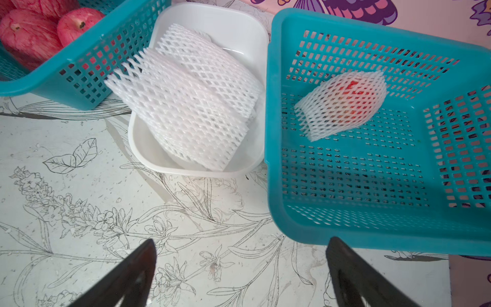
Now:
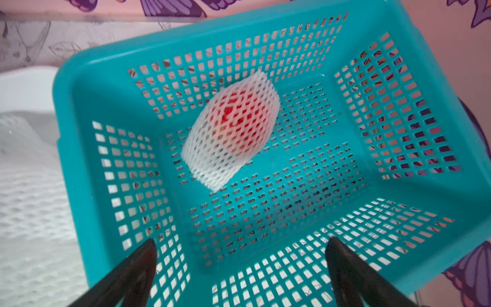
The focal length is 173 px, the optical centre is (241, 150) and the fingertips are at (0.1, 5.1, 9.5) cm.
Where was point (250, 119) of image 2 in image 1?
[367, 96]
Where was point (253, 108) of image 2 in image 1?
[371, 89]
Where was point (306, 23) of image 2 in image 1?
[426, 53]
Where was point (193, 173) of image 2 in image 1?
[306, 117]
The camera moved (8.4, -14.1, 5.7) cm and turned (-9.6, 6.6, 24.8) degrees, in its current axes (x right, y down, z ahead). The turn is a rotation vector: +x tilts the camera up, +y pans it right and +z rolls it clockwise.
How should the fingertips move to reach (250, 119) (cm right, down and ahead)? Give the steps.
Match in image 1: (367, 96)
Lens distortion: small
With the camera's turn undone = (367, 96) rotated by (9.6, -6.6, -24.8) degrees = (309, 21)
Shift in y = 21 − 119 = -98 px
Pixels from centre = 21 − 150 = -129 px
Depth = (focal length × move down − pixels from centre × move ahead) ÷ shift = (173 × (-14.1) − (-129) × 5.7) ÷ (-98) = (-2439.3 − (-735.3)) ÷ (-98) = -1704 ÷ (-98) = 17.4 cm
Right of the camera ≈ 0.9 cm
Down from the camera ≈ -2.9 cm
Offset = (right, down, depth) − fingertips = (0.9, -2.9, 17.4) − (0.1, 5.1, 9.5) = (0.8, -8.0, 7.9) cm
Between the fingers? no
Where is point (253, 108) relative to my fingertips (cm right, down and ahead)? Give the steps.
Match in image 1: (371, 89)
Lens distortion: small
With the camera's turn undone = (371, 89) rotated by (9.6, -6.6, -24.8) degrees = (310, 12)
Shift in y = 12 − 108 = -96 px
Pixels from centre = 12 − 150 = -138 px
Depth = (focal length × move down − pixels from centre × move ahead) ÷ shift = (173 × (-14.1) − (-138) × 5.7) ÷ (-96) = (-2439.3 − (-786.6)) ÷ (-96) = -1652.7 ÷ (-96) = 17.2 cm
Right of the camera ≈ 1.2 cm
Down from the camera ≈ -4.0 cm
Offset = (right, down, depth) − fingertips = (1.2, -4.0, 17.2) − (0.1, 5.1, 9.5) = (1.1, -9.1, 7.7) cm
Between the fingers? no
